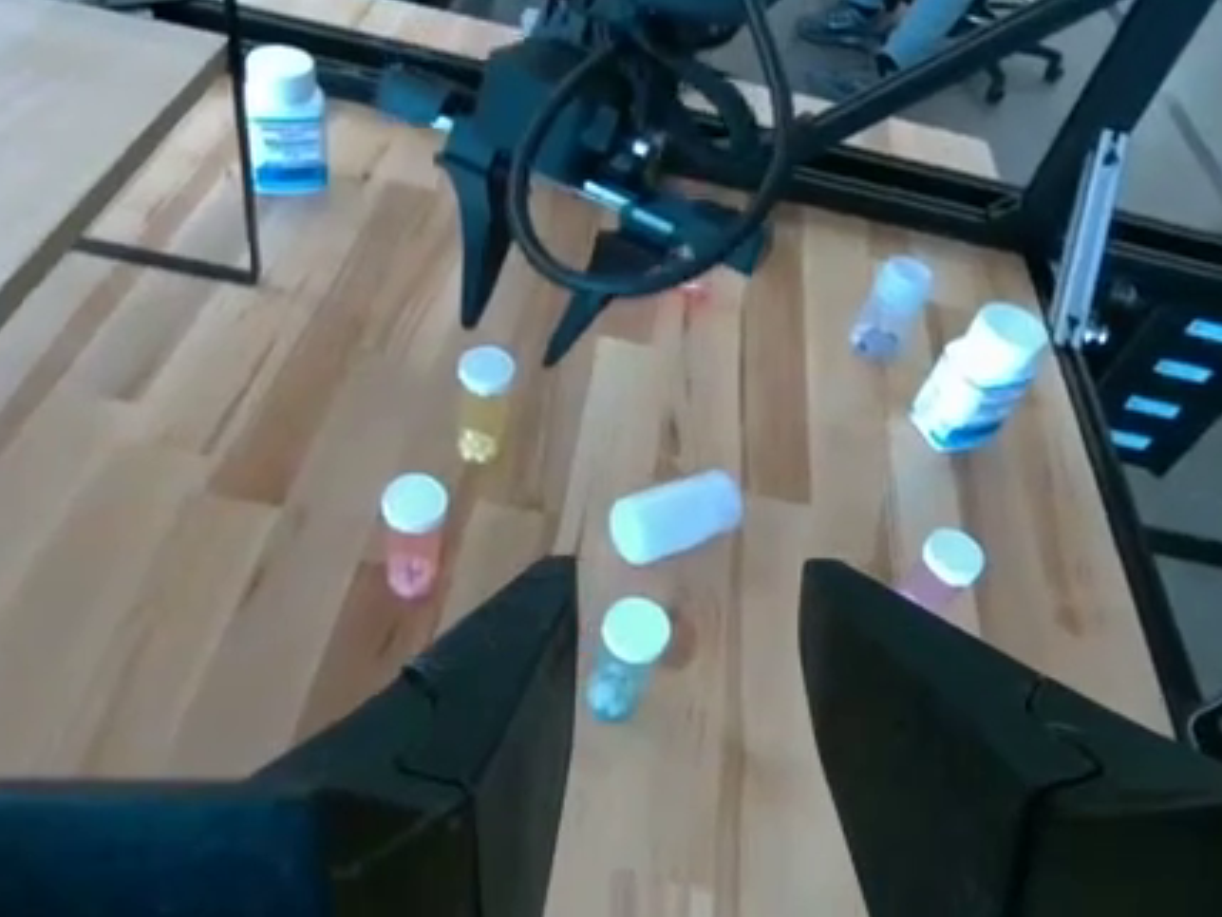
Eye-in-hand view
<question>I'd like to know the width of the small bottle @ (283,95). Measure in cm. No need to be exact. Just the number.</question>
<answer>4</answer>
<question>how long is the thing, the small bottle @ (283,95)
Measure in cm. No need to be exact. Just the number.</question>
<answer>9</answer>
